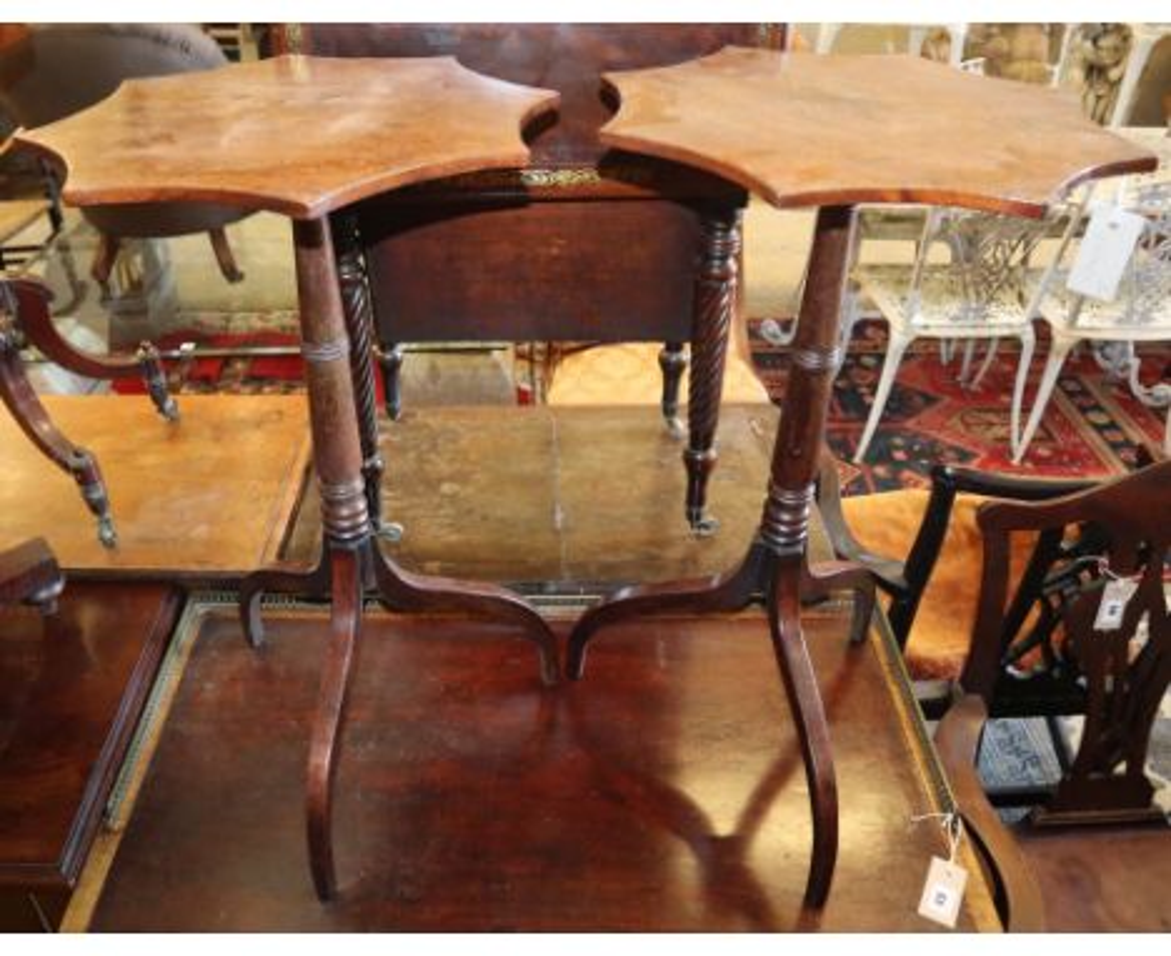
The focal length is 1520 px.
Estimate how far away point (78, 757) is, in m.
1.064
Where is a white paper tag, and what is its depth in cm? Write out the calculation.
Location: (1104, 251)
Edges: (1087, 294), (1122, 208)
Size in the image = √((1122 − 1087)² + (294 − 208)²) = 93 px
Actual size ≈ 10.0 cm
Depth = focal length × actual size ÷ size in the image = 1520 × 10.0 ÷ 93 = 163.4 cm
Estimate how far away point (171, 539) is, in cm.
125.5
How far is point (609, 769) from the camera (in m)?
1.095
